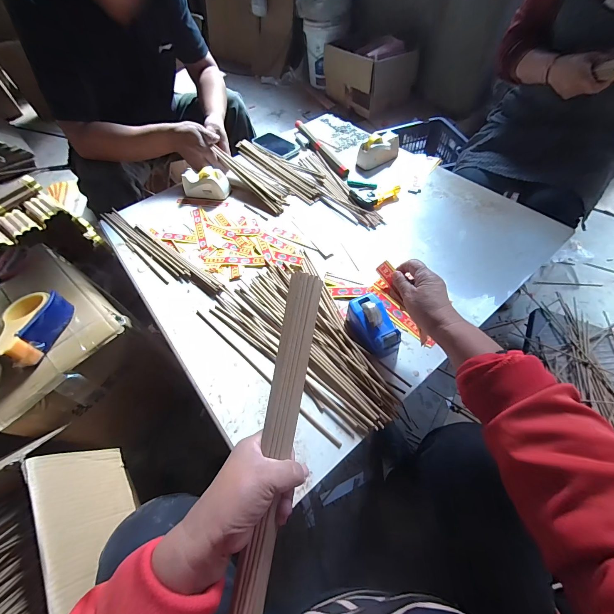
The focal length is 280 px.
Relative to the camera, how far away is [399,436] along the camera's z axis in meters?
0.775

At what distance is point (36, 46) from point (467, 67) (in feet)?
6.140

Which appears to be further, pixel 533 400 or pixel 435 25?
pixel 435 25

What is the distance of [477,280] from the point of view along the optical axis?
55.6 cm

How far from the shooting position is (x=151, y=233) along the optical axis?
66.6 centimetres

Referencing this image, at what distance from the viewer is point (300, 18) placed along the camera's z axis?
5.743 ft

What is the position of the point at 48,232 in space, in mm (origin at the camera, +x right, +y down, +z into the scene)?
(-930, -268, 996)

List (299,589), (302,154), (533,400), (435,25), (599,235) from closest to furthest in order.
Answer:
(533,400), (299,589), (302,154), (599,235), (435,25)

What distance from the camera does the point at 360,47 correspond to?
1755mm

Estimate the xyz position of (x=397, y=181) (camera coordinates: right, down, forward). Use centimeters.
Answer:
(23.2, -32.2, 72.9)

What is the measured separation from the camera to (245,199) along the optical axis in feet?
2.400

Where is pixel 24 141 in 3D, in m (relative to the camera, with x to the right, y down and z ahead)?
(-1.788, -1.042, 1.752)

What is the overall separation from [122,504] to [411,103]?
7.212 feet

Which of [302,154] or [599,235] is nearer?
[302,154]

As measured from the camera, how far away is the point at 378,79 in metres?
1.555

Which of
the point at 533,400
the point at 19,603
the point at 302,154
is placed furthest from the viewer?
the point at 302,154

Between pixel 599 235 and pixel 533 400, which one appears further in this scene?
pixel 599 235

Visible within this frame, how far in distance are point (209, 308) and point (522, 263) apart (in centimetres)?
62.6

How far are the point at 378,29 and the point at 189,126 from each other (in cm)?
159.9

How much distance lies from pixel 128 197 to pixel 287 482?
0.916 m

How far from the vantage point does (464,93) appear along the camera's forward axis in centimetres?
161.4

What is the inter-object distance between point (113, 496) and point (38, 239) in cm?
96.0

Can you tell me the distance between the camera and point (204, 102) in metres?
0.831
